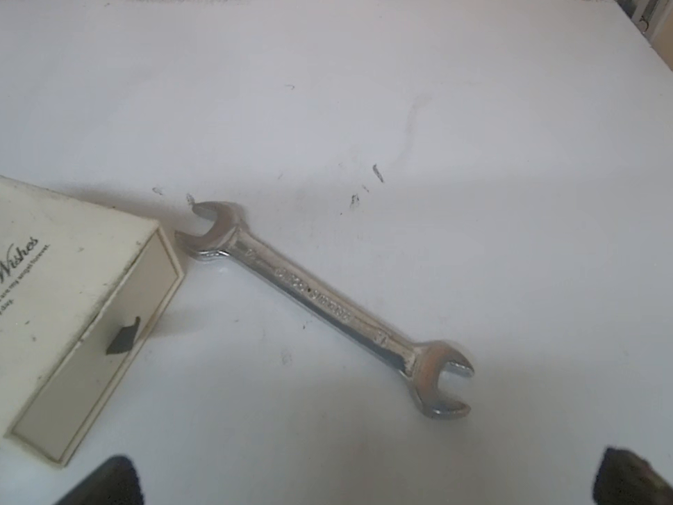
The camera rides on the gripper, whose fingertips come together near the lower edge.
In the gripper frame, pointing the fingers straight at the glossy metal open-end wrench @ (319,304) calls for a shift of 0.017m left and 0.030m down.
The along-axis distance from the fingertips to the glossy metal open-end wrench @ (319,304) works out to 0.100m.
